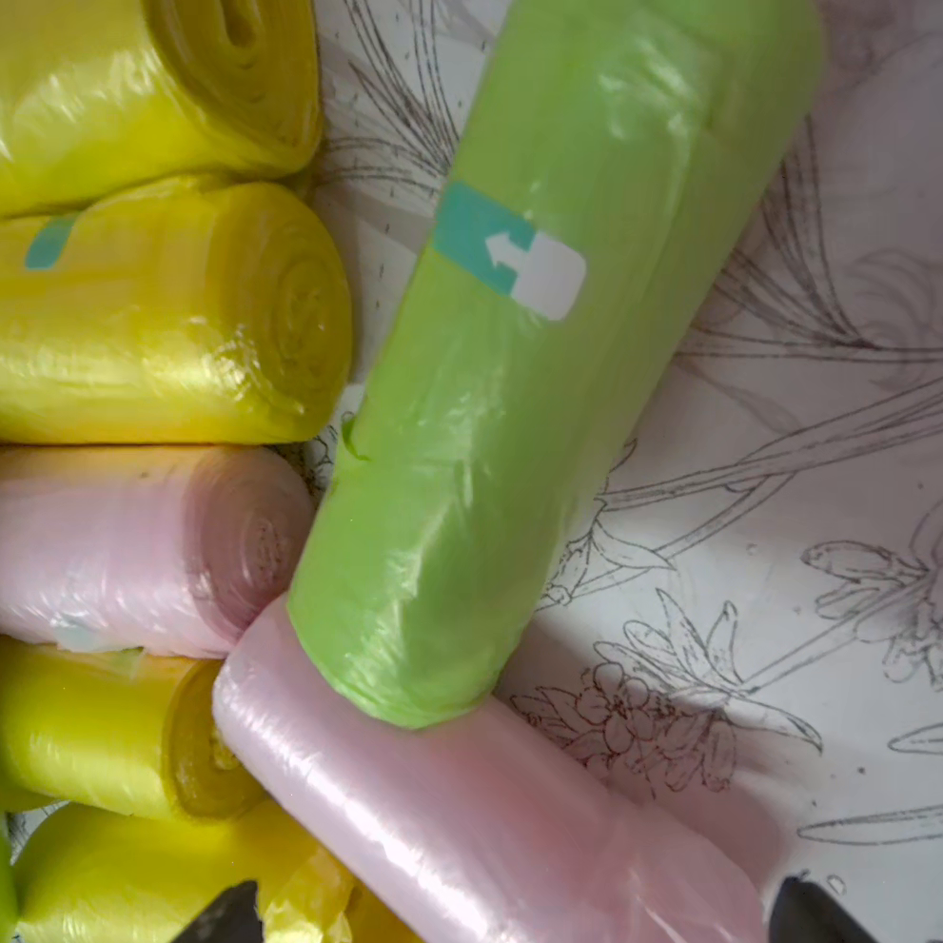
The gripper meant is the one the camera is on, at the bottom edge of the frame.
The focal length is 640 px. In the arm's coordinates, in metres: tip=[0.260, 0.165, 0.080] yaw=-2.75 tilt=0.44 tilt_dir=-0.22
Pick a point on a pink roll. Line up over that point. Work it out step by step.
Pink roll: pixel (509, 791)
Spot straight below the gripper: (626, 715)
Error right in the picture ≈ -0.019 m
Error up in the picture ≈ -0.006 m
Picture right, in the arm's axes = (cos(yaw), sin(yaw)) = (cos(-2.75), sin(-2.75)) = (-0.924, -0.382)
Picture up, in the arm's axes = (-sin(yaw), cos(yaw)) = (0.382, -0.924)
Move = error right × picture right + error up × picture up = -0.019 × (-0.924, -0.382) + (-0.006) × (0.382, -0.924) = (0.015, 0.013) m
New position = tip + move = (0.260, 0.165) + (0.015, 0.013) = (0.275, 0.178) m
Distance to move = √(0.015² + 0.013²) = 0.01985 m
Lined up before moving (within 0.02 m)? 0.01985 < 0.02, so yes
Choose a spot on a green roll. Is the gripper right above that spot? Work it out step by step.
Green roll: pixel (538, 375)
Spot straight below the gripper: (626, 715)
Error right in the picture ≈ -0.008 m
Error up in the picture ≈ 0.075 m
Picture right, in the arm's axes = (cos(yaw), sin(yaw)) = (cos(-2.75), sin(-2.75)) = (-0.924, -0.382)
Picture up, in the arm's axes = (-sin(yaw), cos(yaw)) = (0.382, -0.924)
Move = error right × picture right + error up × picture up = -0.008 × (-0.924, -0.382) + 0.075 × (0.382, -0.924) = (0.036, -0.066) m
New position = tip + move = (0.260, 0.165) + (0.036, -0.066) = (0.296, 0.099) m
Distance to move = √(0.036² + (-0.066)²) = 0.075 m
Lined up (within 0.02 m)? 0.075 ≥ 0.02, so no
